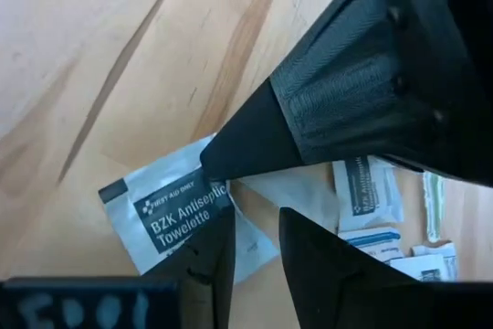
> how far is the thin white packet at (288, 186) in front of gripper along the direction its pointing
About 4.0 cm, forward only.
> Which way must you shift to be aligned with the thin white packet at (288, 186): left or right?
It's right for the thin white packet at (288, 186).
